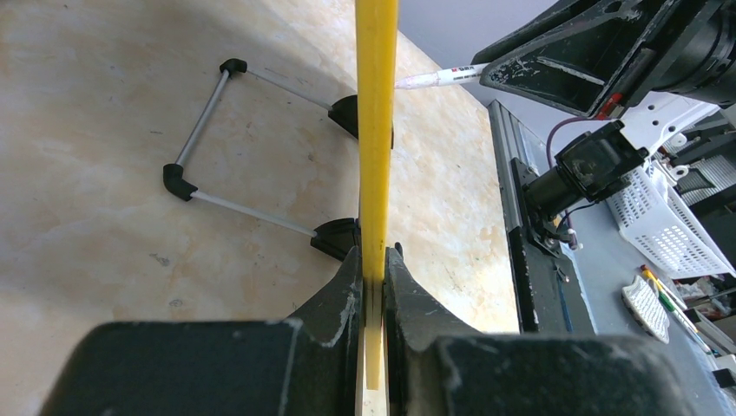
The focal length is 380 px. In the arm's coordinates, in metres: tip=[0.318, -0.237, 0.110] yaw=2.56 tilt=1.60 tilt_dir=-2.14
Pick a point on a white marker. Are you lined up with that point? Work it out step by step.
White marker: pixel (463, 74)
Spot straight below the gripper: (276, 344)
Offset right in the picture ≈ 0.046 m
Offset up in the picture ≈ 0.137 m
Picture right, in the arm's axes = (cos(yaw), sin(yaw)) = (cos(2.56), sin(2.56)) = (-0.836, 0.549)
Picture up, in the arm's axes = (-sin(yaw), cos(yaw)) = (-0.549, -0.836)
Move = offset right · picture right + offset up · picture up = 0.046 · (-0.836, 0.549) + 0.137 · (-0.549, -0.836) = (-0.114, -0.089) m
Goal = tip + move = (0.318, -0.237) + (-0.114, -0.089) = (0.204, -0.326) m
Length of the move = √((-0.114)² + (-0.089)²) = 0.145 m
Lined up (within 0.02 m)? 0.145 ≥ 0.02, so no
